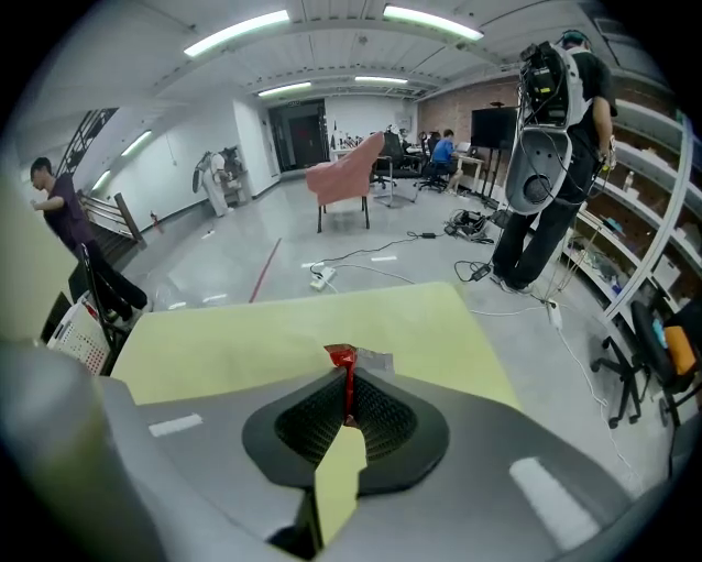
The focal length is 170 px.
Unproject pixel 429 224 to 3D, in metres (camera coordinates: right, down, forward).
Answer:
(0.829, -0.597, 1.625)

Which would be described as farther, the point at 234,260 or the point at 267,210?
the point at 267,210

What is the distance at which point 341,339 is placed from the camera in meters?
0.282

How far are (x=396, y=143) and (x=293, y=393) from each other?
2822 mm

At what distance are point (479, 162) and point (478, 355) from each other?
12.702 feet

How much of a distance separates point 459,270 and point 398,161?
1.810m

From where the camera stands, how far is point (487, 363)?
0.717 feet

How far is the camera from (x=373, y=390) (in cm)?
7.5

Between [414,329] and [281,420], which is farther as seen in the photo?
[414,329]

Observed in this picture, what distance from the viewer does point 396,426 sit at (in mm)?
65

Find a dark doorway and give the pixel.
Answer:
(298, 131)

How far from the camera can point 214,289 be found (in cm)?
108.8

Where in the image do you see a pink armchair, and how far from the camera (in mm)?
(349,176), 1302 mm

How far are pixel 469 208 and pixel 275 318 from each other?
285.8 cm

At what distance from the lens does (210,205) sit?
9.678 feet

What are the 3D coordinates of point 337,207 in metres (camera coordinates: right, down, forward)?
(-0.187, -1.003, 2.162)

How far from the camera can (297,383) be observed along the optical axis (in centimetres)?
7.6

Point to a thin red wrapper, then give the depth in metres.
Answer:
(342,359), 0.100 metres

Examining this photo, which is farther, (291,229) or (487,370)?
(291,229)

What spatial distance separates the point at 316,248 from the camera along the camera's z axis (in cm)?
137.8
